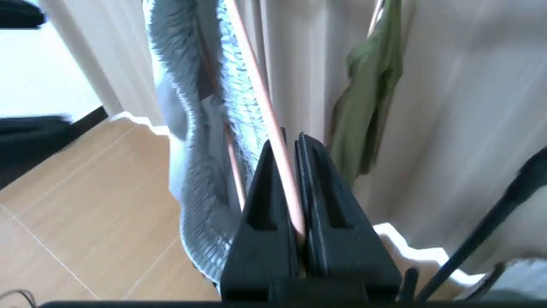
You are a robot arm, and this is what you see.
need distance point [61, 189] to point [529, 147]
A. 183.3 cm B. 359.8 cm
A
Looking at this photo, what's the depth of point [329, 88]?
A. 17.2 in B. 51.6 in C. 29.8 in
C
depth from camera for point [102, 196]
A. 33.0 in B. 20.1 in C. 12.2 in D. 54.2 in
D
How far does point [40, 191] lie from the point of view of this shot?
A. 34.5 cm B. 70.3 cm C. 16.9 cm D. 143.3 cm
D
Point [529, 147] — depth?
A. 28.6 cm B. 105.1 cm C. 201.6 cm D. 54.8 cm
D
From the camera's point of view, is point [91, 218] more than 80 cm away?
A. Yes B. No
A
